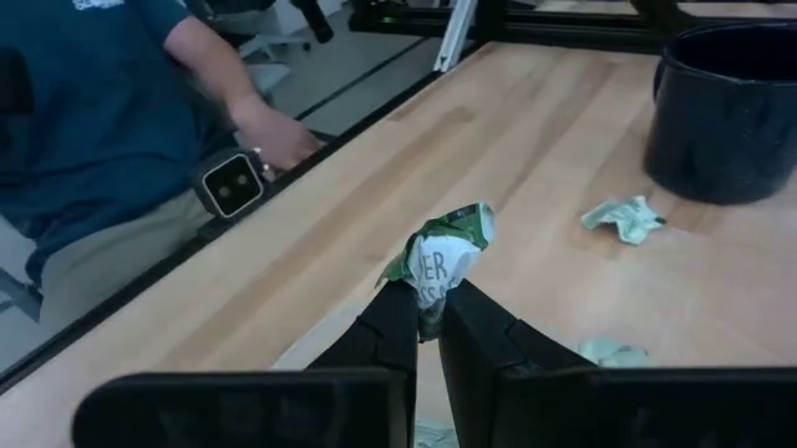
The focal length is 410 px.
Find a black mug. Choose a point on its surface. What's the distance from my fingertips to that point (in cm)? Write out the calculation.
Where the fingertips would meet: at (435, 291), depth ~ 10.9 cm
Black mug: at (720, 156), depth ~ 25.3 cm
Ahead = object depth - fingertip depth = 25.3 - 10.9 = 14.4 cm
Right of the fingertips ~ 19.3 cm
Down from the fingertips ~ -6.0 cm
Distance = sqrt(ahead**2 + right**2 + down**2) = sqrt(14.4**2 + 19.3**2 + (-6.0)**2) = 24.8 cm
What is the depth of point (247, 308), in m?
0.282
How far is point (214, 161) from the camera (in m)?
0.330
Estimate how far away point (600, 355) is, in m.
0.200
